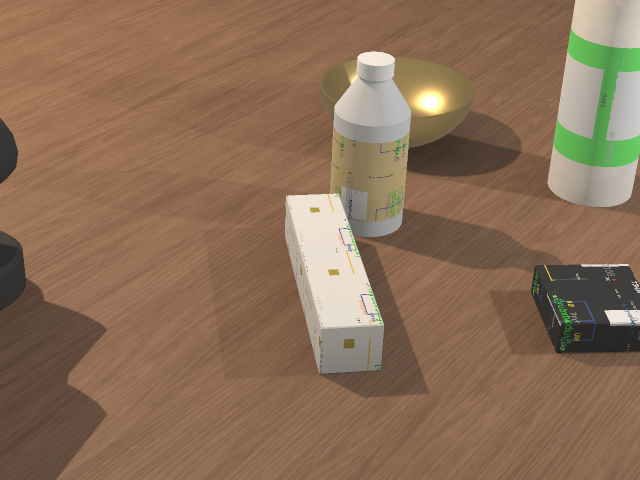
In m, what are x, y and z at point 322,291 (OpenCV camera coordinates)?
(0.002, 0.037, 0.858)

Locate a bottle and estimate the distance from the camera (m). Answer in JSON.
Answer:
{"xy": [371, 148], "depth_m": 0.962}

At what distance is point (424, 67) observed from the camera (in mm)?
1212

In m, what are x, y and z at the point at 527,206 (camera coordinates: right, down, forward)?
(0.184, -0.030, 1.061)

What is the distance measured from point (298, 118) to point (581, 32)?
1.034ft

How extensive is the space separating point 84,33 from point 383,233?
21.38 inches

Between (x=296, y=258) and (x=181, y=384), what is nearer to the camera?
(x=181, y=384)

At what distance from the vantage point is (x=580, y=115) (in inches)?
40.56

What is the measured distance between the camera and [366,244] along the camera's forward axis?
39.12 inches

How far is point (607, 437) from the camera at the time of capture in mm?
792

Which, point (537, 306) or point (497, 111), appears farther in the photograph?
point (497, 111)

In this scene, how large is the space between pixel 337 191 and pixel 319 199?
0.091 ft

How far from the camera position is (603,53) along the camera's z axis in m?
0.995

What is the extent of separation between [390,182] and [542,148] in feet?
0.797

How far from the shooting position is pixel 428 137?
1116 millimetres

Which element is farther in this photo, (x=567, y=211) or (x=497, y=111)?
(x=497, y=111)

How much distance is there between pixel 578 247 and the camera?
39.48 inches

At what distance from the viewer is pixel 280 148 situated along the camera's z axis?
1141 mm
